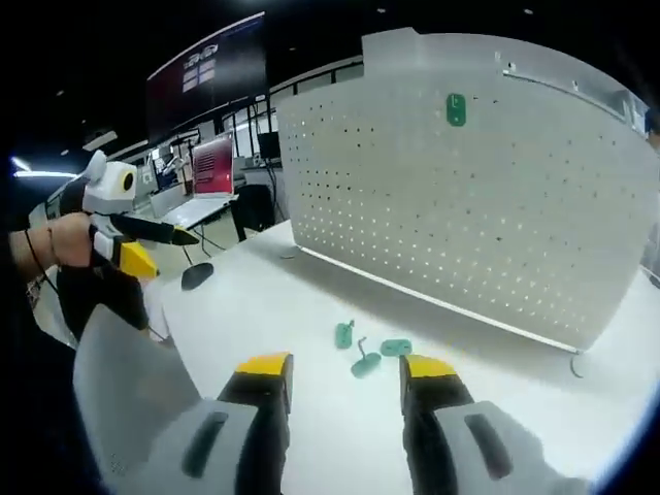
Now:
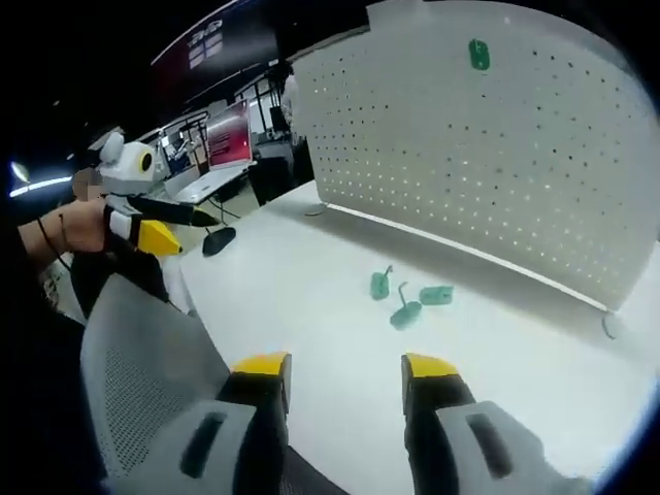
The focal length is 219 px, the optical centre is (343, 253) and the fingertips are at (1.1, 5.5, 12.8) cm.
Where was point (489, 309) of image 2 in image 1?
[447, 360]
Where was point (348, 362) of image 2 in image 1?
[311, 405]
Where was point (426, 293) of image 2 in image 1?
[387, 345]
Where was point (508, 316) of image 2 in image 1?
[469, 365]
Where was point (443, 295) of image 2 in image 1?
[404, 347]
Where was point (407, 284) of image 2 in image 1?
[366, 339]
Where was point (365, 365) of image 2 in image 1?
[327, 409]
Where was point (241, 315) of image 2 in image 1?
[216, 352]
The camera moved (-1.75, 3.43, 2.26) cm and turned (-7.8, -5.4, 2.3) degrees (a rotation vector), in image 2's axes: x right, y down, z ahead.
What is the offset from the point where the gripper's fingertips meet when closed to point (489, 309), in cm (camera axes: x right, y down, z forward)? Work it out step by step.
Same point in image 1: (447, 360)
Lens distortion: too large to triangulate
Depth ≈ 24.1 cm
Right of the camera ≈ 19.7 cm
Down from the camera ≈ 7.6 cm
From the fingertips = (right, down, depth) − fingertips = (19.7, 7.6, 24.1) − (1.1, 5.5, 12.8) = (18.6, 2.1, 11.3) cm
Between the fingers? no
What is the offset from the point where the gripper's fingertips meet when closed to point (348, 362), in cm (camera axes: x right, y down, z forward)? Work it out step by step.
Same point in image 1: (311, 405)
Lens distortion: too large to triangulate
Depth ≈ 22.6 cm
Right of the camera ≈ 0.5 cm
Down from the camera ≈ 12.3 cm
From the fingertips = (right, down, depth) − fingertips = (0.5, 12.3, 22.6) − (1.1, 5.5, 12.8) = (-0.6, 6.8, 9.8) cm
Between the fingers? no
